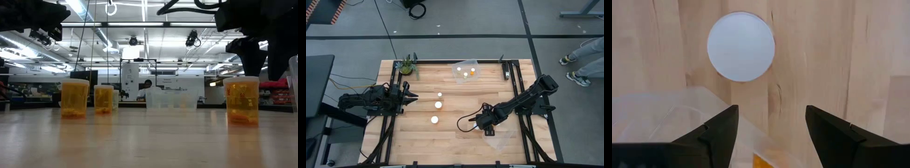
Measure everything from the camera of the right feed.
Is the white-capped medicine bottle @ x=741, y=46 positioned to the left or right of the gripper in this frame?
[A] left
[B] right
A
